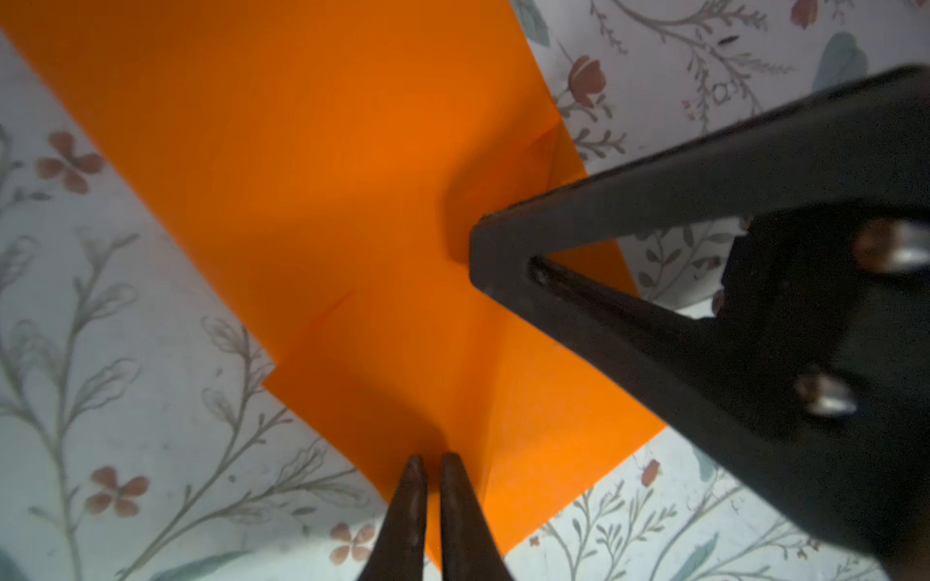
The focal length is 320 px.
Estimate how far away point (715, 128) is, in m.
0.100
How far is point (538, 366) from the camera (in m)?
0.097
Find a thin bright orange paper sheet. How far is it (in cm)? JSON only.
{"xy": [317, 136], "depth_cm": 7.9}
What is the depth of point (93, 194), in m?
0.074
